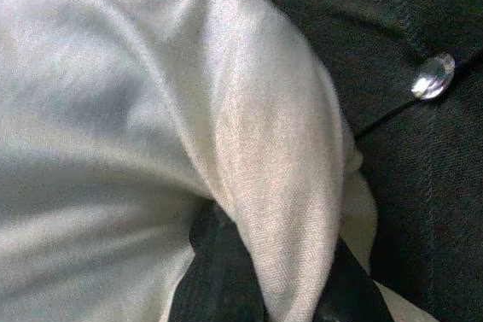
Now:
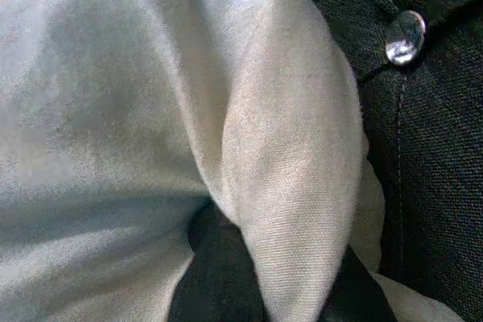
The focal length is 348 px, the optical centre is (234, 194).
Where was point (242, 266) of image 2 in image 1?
on the gripper
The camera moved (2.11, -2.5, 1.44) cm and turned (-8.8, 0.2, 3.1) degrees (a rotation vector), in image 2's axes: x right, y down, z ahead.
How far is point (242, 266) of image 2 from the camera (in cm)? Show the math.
In image 1: it moves with the camera, so can't triangulate
Depth ~ 6.2 cm
